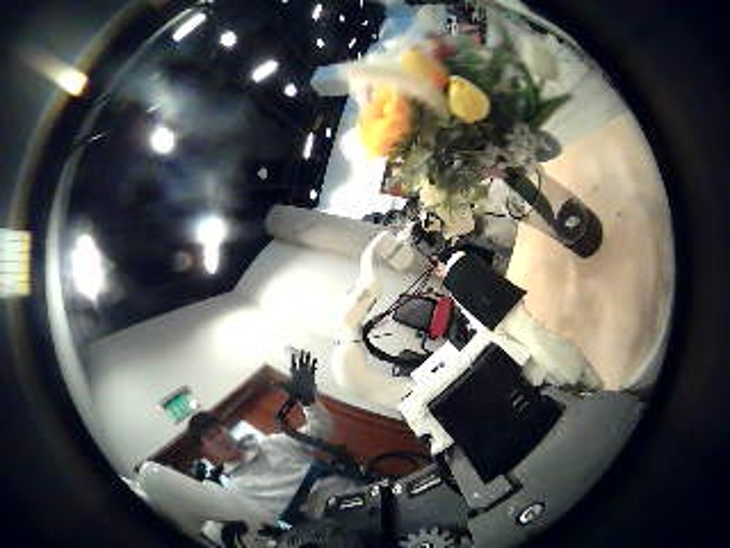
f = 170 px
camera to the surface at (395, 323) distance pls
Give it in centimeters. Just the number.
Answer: 226.1
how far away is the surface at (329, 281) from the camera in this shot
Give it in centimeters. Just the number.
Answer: 256.8
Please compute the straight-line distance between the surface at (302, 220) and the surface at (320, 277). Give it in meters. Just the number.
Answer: 1.065
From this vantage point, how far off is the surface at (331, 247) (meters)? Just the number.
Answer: 2.748
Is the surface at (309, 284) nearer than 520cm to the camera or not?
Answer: Yep.
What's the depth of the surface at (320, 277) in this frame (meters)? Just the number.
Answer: 2.624
